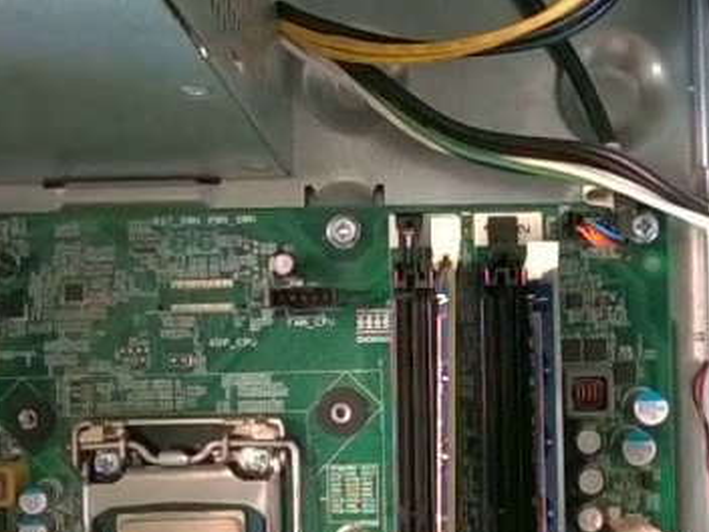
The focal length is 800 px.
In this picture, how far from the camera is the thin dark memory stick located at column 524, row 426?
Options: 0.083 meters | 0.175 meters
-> 0.175 meters
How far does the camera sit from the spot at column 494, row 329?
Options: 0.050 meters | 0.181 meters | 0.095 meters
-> 0.181 meters
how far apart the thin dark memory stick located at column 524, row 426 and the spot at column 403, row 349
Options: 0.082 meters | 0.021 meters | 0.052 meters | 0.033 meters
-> 0.033 meters
